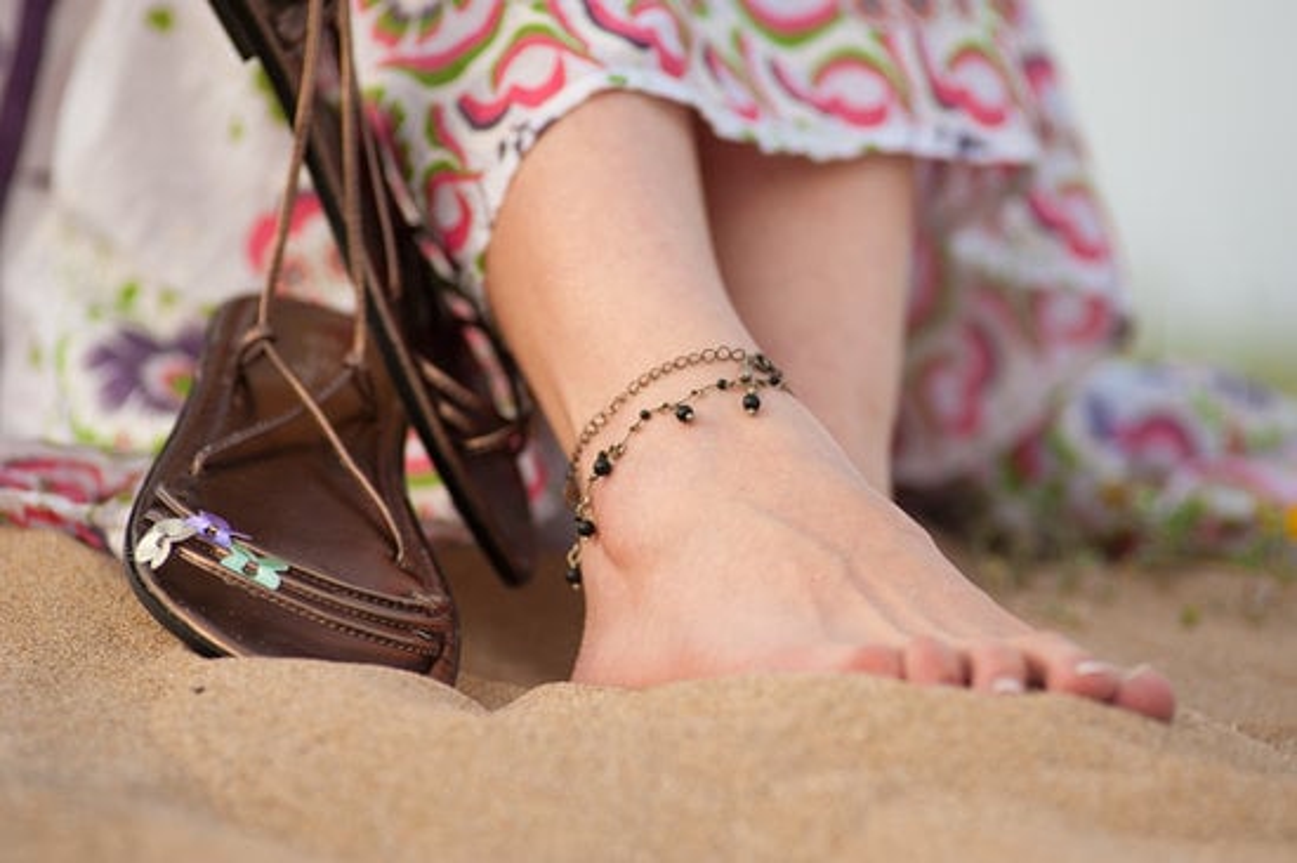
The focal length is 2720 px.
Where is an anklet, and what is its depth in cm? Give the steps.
Location: (677, 409)
Edges: (569, 503), (744, 350)
Apparent span = sqrt((744 - 569)**2 + (503 - 350)**2) = 232 px
Actual span ~ 7.8 cm
Distance from the camera = focal length * actual span / apparent span = 2720 * 7.8 / 232 = 91.4 cm
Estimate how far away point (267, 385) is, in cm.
96.8
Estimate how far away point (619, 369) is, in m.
0.925
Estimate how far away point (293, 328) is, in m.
1.001
